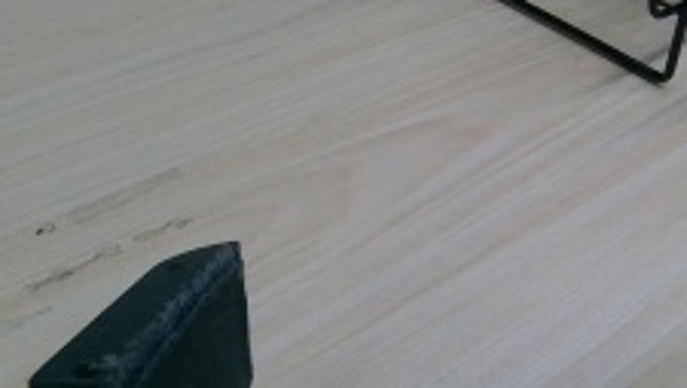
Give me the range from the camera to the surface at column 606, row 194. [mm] 224 millimetres
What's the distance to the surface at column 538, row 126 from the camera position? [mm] 255 millimetres
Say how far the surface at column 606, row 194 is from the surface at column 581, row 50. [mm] 95 millimetres
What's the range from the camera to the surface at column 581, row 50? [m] 0.292 metres
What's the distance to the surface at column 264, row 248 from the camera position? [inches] 8.8 inches
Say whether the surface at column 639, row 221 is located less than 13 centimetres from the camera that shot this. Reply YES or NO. NO
